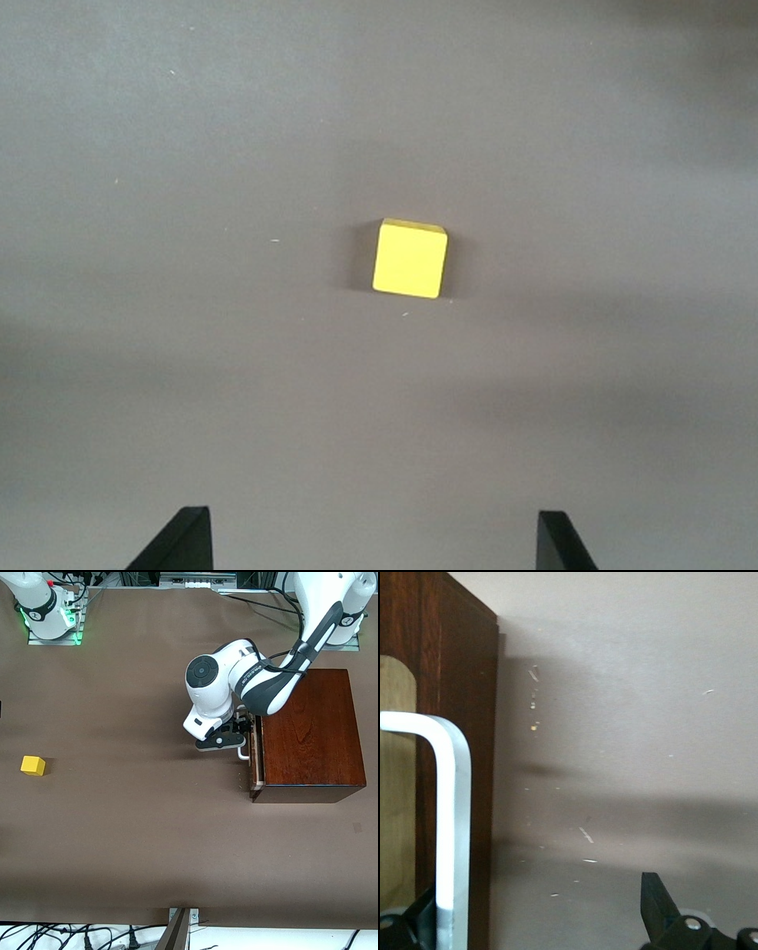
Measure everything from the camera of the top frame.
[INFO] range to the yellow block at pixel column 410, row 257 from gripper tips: 266 millimetres
